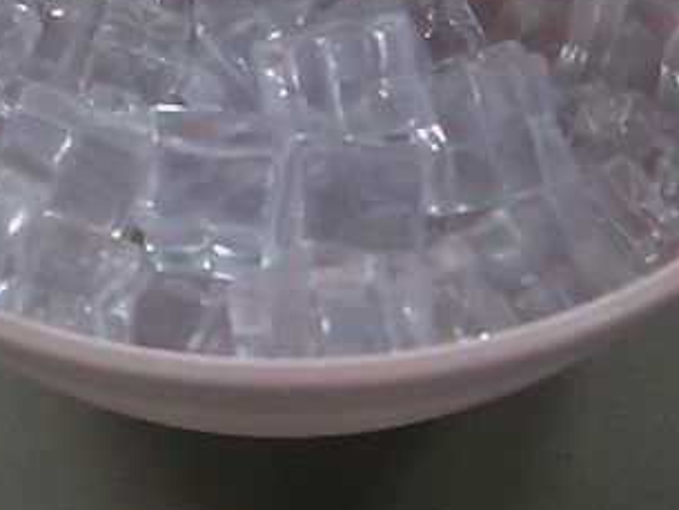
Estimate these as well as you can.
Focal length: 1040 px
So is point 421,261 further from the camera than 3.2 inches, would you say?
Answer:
yes
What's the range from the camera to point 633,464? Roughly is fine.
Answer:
9 inches
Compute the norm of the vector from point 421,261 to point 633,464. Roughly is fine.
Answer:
3 inches
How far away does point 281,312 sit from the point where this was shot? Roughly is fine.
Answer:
6 inches
